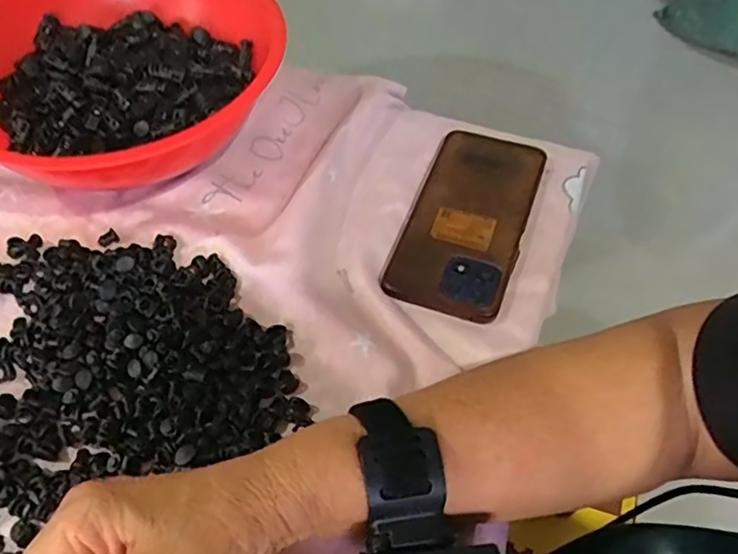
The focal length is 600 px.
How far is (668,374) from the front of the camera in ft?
0.97

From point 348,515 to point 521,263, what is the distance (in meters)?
0.22

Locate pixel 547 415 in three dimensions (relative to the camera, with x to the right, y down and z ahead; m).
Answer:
(0.082, 0.065, 0.284)

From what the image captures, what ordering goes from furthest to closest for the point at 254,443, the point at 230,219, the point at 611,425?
the point at 230,219
the point at 254,443
the point at 611,425

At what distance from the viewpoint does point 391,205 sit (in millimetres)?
445

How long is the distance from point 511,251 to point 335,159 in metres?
0.14

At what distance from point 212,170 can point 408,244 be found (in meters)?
0.16

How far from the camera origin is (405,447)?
0.26m

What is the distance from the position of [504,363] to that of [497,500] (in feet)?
0.22

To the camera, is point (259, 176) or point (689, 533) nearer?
point (689, 533)

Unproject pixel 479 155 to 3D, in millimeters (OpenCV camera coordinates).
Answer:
(81, -90, 474)

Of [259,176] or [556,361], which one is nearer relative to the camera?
[556,361]

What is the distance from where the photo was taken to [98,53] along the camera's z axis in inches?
17.87

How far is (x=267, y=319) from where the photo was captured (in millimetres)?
378

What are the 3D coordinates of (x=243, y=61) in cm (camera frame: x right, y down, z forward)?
(-9.8, -16.4, 47.2)

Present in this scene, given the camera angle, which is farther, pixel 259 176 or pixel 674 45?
pixel 674 45

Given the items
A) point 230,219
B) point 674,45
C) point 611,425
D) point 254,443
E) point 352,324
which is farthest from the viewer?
point 674,45

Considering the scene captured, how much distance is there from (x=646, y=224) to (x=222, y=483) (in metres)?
1.47

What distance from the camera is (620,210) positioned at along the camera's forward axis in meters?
1.49

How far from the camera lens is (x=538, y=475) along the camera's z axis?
28.3 centimetres

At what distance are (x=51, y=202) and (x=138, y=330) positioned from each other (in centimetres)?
15.2

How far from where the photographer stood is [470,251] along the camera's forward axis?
1.349ft

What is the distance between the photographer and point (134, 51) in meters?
0.46
